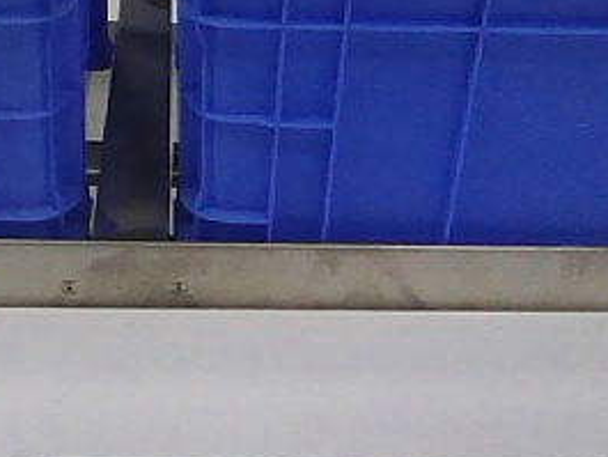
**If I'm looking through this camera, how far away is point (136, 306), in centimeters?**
about 58.3cm

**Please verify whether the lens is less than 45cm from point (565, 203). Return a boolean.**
false

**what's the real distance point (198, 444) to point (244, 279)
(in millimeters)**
about 134mm

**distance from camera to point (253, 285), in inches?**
about 23.0in

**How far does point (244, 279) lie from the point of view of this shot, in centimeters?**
about 58.3cm

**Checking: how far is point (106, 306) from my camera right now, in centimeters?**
about 58.1cm

